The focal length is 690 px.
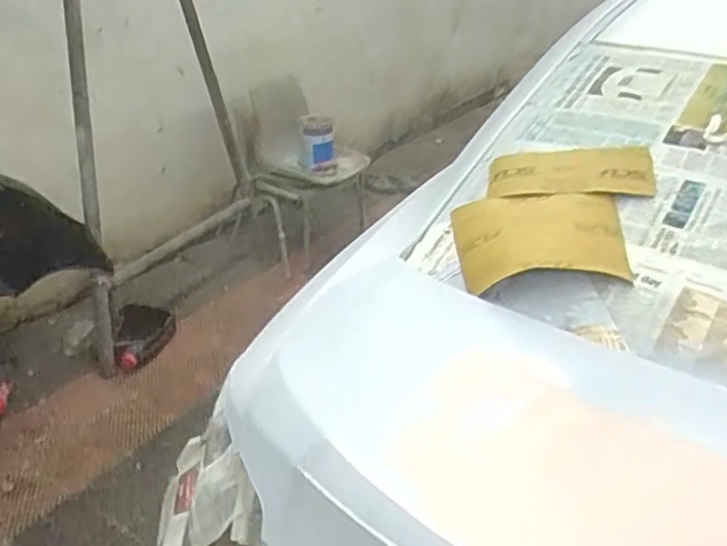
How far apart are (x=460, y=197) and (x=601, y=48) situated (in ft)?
1.507

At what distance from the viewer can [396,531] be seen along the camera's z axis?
0.561m

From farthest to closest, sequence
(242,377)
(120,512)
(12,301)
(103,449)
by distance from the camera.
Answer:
1. (12,301)
2. (103,449)
3. (120,512)
4. (242,377)

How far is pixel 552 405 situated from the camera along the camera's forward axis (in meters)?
0.678

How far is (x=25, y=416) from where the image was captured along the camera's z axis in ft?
6.895

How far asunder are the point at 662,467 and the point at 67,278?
2.090 metres

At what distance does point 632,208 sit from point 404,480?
50.5cm

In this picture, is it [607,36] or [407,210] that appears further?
[607,36]

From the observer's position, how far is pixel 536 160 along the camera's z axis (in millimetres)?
1033

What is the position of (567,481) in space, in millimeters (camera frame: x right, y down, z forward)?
(183, 188, 624)

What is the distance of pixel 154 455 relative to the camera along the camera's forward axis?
204.9 cm

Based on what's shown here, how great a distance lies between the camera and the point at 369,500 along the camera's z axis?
22.88 inches

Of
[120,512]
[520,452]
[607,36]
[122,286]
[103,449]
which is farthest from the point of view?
[122,286]

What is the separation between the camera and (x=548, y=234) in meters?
0.901

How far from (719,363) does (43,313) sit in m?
2.385

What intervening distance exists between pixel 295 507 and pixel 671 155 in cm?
71.0

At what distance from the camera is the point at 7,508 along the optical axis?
6.007 feet

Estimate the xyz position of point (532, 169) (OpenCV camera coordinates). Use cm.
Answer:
(24.9, -15.3, 101.8)

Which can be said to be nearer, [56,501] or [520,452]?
[520,452]

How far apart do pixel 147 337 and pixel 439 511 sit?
6.631 feet

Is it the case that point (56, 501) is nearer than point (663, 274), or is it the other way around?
point (663, 274)

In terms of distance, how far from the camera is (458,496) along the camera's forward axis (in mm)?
626

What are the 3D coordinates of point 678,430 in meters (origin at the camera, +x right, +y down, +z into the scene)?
(0.300, 0.150, 0.660)
